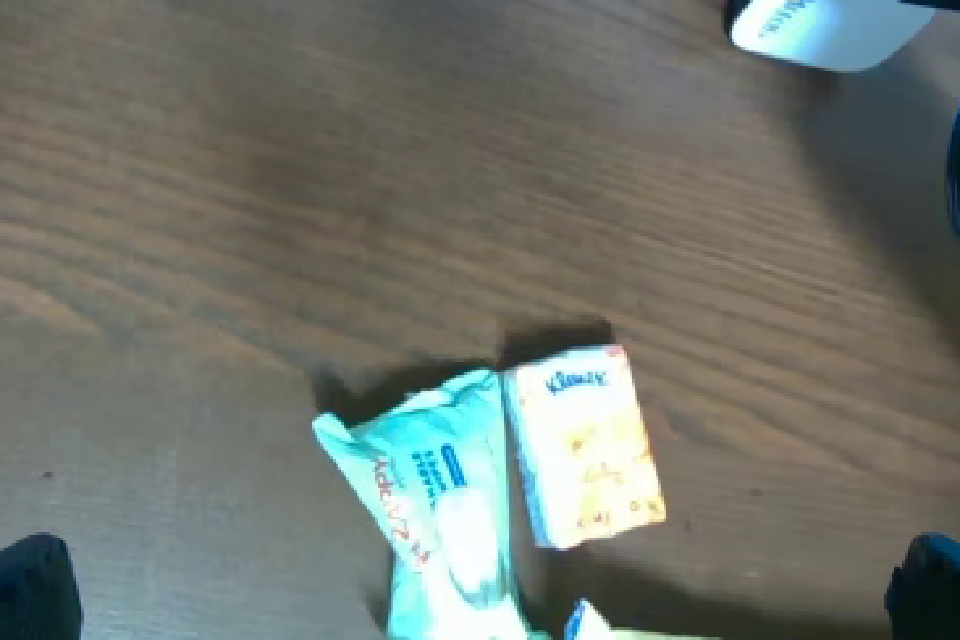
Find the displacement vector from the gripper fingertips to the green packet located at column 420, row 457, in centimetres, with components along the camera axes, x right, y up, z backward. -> -2.0, -2.9, -22.1
